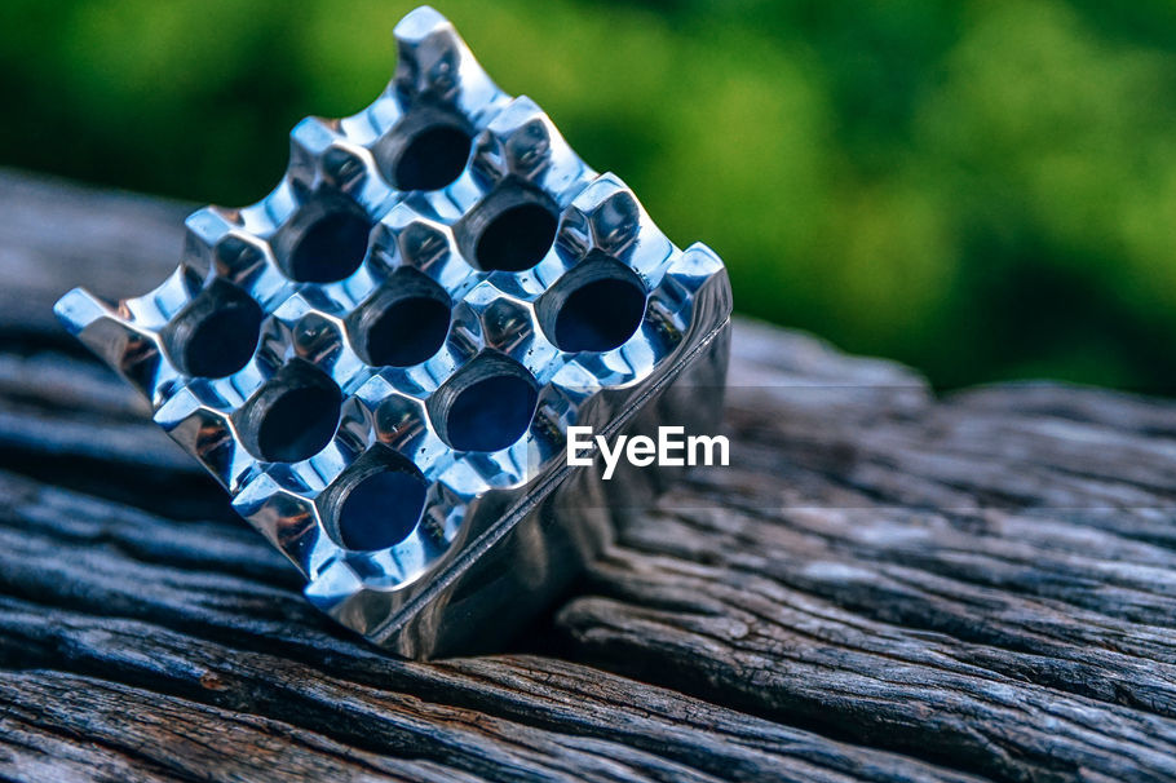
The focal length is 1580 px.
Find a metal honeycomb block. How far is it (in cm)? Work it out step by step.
Location: (424, 354)
Edges: (166, 429), (721, 265)
Apparent size = sqrt((721 - 166)**2 + (429 - 265)**2) = 579 px
Real size ~ 8.4 cm
Depth = focal length * real size / apparent size = 1580 * 8.4 / 579 = 22.9 cm
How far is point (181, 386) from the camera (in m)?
0.229
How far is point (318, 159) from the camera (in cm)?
23.5
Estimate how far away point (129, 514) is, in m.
0.267
